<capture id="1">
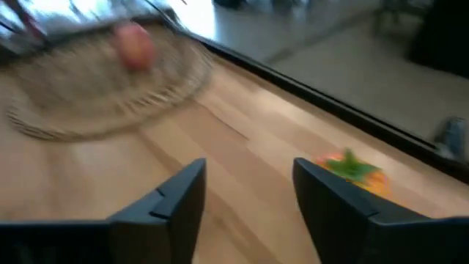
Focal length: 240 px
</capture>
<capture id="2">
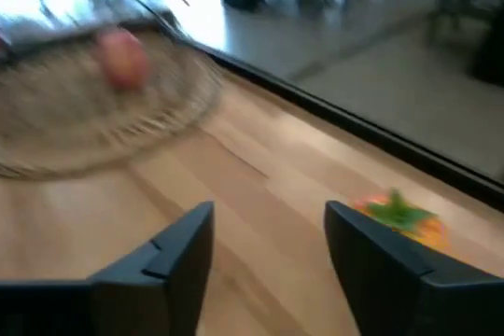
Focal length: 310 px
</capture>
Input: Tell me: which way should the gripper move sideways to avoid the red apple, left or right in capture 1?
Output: right
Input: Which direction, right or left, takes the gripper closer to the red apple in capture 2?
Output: left
